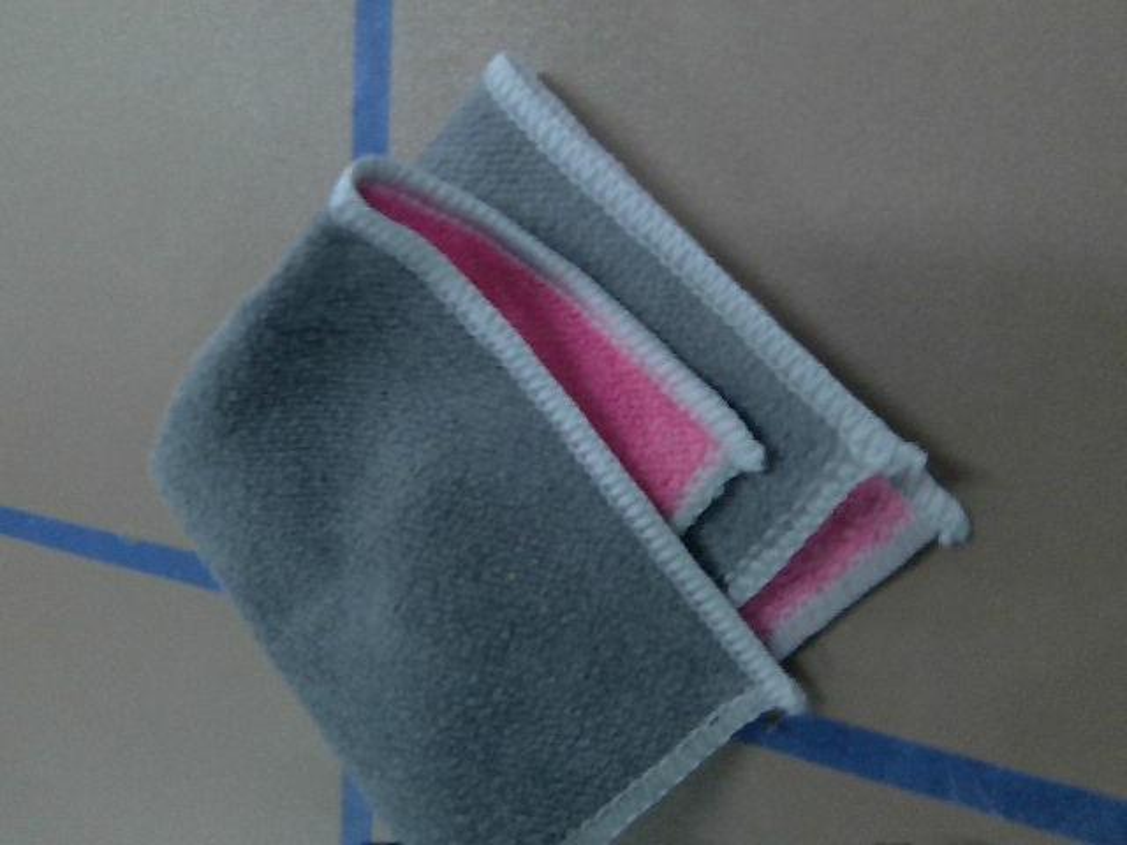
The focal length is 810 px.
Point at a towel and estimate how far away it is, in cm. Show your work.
Location: (515, 148)
Edge pixels: (468, 96), (874, 583)
Apparent size = √((874 - 468)² + (583 - 96)²) = 634 px
True size ≈ 12.1 cm
Depth = focal length × true size / apparent size = 810 × 12.1 / 634 = 15.5 cm
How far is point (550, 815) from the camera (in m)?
0.165
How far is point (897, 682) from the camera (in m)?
0.143
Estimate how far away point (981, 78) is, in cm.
12.8
